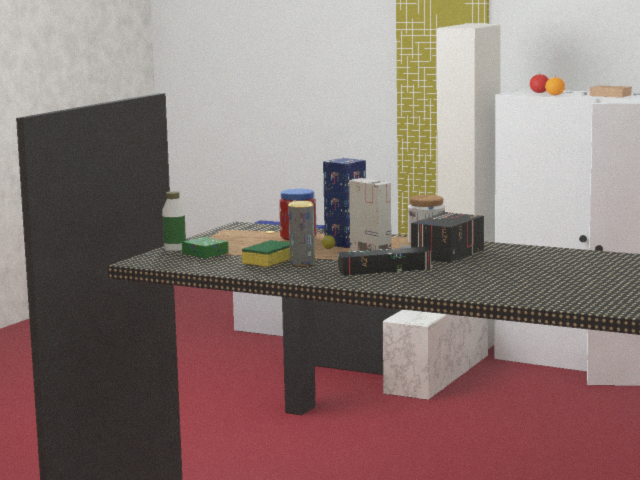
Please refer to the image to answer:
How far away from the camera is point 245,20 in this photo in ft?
20.21

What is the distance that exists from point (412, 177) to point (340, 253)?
9.895 feet

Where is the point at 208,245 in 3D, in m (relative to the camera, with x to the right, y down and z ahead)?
(-0.244, 0.012, 3.017)

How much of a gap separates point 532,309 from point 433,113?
326.8 cm

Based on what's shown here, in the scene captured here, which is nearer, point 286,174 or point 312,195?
point 312,195

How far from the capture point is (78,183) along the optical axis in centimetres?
318.0

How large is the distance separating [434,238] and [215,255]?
1.591ft

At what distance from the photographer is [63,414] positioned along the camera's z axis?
319.5cm

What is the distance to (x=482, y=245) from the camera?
303.4cm

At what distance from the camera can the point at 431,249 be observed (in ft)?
9.66

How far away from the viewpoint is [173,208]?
10.147ft

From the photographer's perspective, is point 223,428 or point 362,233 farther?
point 223,428

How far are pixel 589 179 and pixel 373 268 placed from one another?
2.15 meters

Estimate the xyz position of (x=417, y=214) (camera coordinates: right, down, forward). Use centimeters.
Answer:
(21.7, -5.7, 307.2)

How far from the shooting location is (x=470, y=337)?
4.99m

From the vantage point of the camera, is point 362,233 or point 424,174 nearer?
point 362,233

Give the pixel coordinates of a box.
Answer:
(449,235)

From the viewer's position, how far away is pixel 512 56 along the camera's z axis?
5558mm
